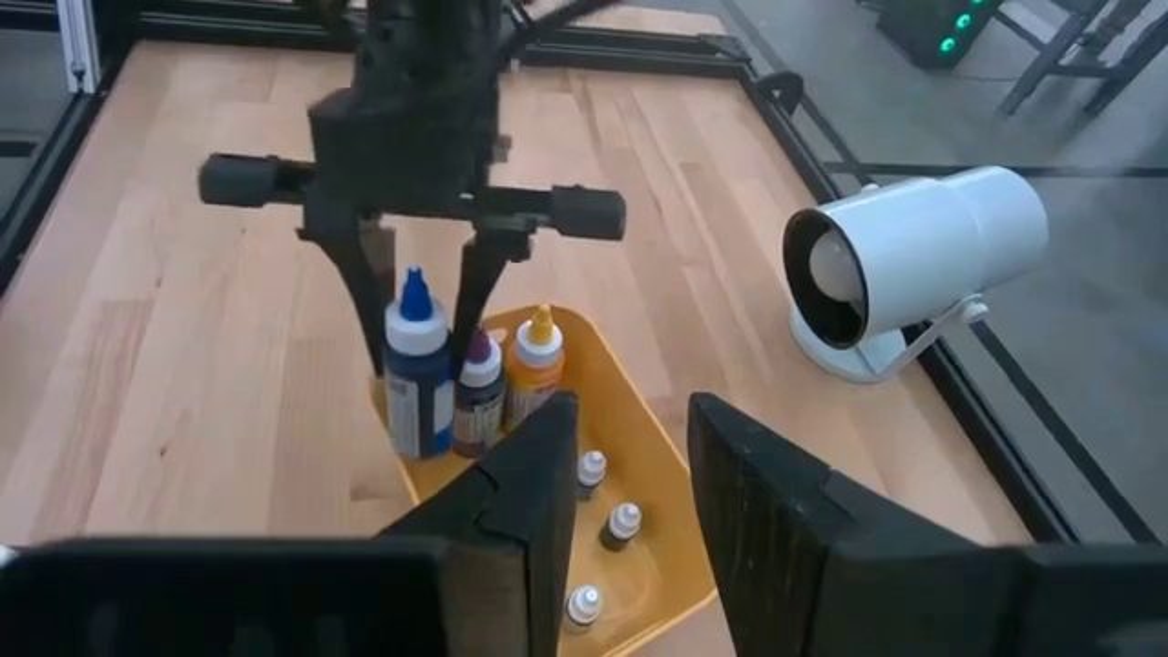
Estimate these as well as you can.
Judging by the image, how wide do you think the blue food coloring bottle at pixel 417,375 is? 29 millimeters.
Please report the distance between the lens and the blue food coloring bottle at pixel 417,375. 280 millimeters.
